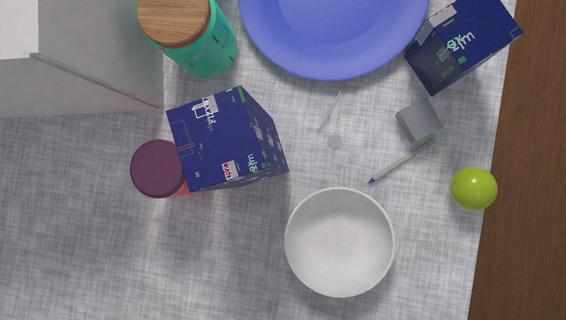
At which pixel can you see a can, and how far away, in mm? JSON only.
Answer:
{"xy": [159, 171], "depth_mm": 455}

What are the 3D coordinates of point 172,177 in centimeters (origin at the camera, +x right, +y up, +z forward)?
(-12.1, -1.9, 45.3)

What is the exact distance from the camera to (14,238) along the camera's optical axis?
601 millimetres

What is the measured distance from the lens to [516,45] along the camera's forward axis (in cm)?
129.7

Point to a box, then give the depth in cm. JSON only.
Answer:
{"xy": [226, 141], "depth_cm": 35.7}

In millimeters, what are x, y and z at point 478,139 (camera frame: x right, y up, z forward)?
(254, 27, 537)

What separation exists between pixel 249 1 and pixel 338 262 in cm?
37.1

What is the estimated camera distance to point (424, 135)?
0.510m

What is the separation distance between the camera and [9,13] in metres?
0.336

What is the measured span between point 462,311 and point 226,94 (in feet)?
1.356

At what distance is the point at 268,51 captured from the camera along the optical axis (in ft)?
1.814

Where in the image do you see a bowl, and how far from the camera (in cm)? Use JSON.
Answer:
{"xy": [339, 242], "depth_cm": 54.6}

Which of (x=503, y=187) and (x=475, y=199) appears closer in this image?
(x=475, y=199)

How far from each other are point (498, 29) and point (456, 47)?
0.044 metres

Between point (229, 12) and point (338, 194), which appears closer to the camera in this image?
point (338, 194)

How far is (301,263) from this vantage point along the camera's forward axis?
53.0 cm

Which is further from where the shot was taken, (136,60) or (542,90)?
(542,90)

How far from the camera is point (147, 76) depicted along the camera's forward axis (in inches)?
20.98

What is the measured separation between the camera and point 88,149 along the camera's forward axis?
1.951 feet

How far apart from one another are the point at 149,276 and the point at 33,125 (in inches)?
11.02
